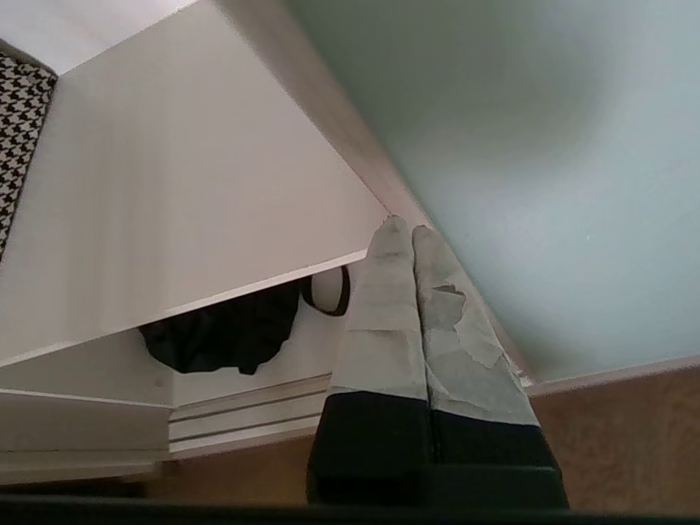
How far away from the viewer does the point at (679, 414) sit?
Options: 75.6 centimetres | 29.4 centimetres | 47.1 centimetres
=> 75.6 centimetres
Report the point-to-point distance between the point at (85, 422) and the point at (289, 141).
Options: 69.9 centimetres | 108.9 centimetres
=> 69.9 centimetres
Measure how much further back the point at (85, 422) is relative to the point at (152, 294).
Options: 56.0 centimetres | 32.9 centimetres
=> 32.9 centimetres
